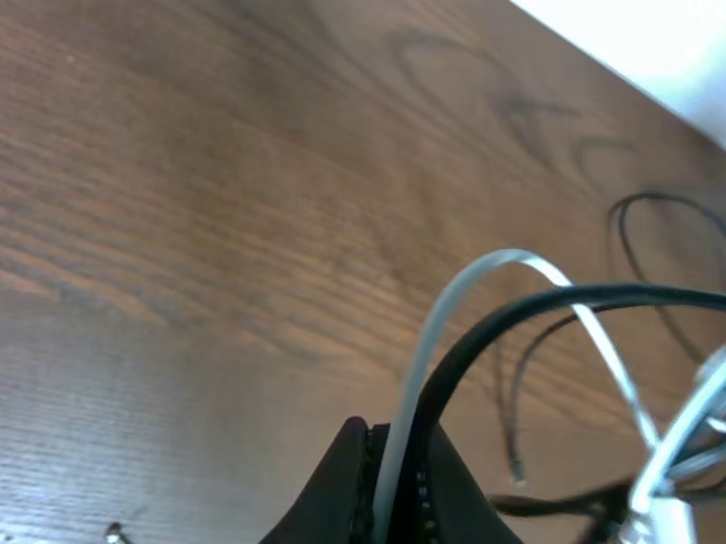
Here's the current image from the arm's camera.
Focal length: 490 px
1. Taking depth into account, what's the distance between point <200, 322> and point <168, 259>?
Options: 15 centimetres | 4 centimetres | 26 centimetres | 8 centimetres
4 centimetres
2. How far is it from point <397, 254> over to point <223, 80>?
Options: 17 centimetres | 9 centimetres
17 centimetres
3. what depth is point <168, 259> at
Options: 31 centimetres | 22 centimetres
31 centimetres
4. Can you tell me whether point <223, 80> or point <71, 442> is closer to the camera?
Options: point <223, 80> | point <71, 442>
point <71, 442>
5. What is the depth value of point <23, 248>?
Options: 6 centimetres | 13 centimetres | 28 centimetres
28 centimetres
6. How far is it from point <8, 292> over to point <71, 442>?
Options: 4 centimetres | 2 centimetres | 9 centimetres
9 centimetres
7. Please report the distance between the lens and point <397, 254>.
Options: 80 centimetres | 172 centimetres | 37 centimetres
37 centimetres
